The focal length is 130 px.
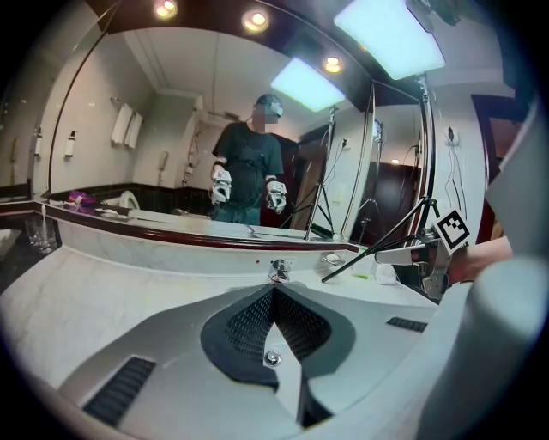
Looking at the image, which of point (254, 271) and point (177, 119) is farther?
point (177, 119)

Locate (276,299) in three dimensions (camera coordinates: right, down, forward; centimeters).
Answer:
(0.4, 6.8, 9.7)

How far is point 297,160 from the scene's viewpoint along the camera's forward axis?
5.757ft

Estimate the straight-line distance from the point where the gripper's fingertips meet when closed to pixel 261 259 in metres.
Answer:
0.320

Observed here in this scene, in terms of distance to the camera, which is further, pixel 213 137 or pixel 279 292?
pixel 213 137

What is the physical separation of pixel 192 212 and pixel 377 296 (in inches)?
92.08

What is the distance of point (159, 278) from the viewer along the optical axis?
270 mm

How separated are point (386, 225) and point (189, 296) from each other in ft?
3.509

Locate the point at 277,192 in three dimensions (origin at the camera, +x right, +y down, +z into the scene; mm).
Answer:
(33, -158, 778)

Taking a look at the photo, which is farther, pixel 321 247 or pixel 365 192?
pixel 365 192

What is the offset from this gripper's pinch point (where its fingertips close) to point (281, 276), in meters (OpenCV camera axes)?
(0.017, 0.096, 0.205)

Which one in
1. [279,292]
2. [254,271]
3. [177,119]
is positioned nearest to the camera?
[279,292]

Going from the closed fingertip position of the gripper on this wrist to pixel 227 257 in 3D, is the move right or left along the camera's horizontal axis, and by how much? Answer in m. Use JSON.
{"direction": "left", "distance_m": 0.141}

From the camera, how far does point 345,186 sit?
3.121 feet

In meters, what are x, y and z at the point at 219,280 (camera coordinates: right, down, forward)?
(-0.158, 0.187, 0.349)

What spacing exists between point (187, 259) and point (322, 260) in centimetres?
52.1

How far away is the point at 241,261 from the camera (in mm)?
389

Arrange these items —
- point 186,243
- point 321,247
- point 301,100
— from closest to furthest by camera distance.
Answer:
1. point 186,243
2. point 321,247
3. point 301,100

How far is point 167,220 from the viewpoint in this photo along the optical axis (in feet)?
2.114

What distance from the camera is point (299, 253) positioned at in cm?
47.8

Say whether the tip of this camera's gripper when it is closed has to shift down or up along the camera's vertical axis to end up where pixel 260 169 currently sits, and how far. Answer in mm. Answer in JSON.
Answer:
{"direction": "up", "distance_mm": 410}

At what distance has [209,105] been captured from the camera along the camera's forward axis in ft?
4.237

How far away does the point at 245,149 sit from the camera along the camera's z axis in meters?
0.840

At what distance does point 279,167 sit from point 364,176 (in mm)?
652

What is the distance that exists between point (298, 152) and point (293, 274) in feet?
5.702

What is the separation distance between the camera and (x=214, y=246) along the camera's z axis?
1.116 ft

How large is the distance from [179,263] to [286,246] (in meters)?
0.339
